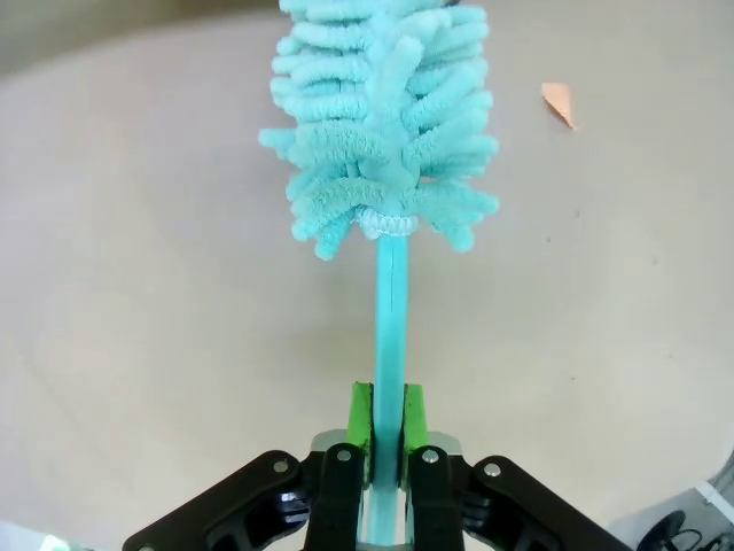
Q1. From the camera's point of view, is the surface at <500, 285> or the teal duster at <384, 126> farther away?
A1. surface at <500, 285>

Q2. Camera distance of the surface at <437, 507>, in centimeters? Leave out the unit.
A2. 8.3

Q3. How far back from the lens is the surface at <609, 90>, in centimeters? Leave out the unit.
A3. 21.7

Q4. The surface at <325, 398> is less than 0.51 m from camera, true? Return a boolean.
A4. True

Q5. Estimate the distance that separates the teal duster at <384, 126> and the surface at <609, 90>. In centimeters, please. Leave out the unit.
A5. 20.9

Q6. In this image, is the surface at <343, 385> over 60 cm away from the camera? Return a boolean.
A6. False

